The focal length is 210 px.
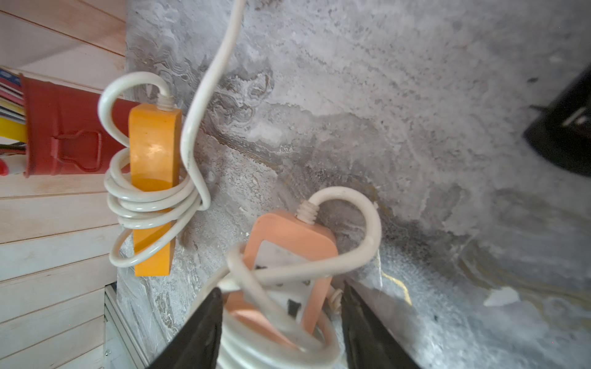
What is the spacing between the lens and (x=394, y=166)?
0.374ft

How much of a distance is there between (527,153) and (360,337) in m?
0.10

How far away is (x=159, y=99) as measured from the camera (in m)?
0.17

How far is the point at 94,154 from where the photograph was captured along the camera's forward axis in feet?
0.73

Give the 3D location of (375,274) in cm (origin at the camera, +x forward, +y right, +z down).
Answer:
(12.3, 5.5, 5.1)

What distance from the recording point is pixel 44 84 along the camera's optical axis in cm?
20.4

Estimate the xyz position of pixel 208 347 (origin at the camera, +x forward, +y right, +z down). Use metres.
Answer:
(0.078, -0.028, 0.058)

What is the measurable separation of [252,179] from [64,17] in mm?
418

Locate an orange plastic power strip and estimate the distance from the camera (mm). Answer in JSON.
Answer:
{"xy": [153, 192], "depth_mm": 168}

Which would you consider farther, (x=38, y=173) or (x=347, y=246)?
(x=38, y=173)

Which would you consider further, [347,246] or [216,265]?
[216,265]

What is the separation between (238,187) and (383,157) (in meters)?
0.12

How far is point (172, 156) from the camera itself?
0.17 metres

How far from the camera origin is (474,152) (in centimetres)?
9.4

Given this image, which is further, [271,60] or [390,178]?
[271,60]

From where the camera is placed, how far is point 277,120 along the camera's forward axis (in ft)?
0.52

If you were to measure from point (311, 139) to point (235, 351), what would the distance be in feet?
0.40

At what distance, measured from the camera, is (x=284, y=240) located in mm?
110
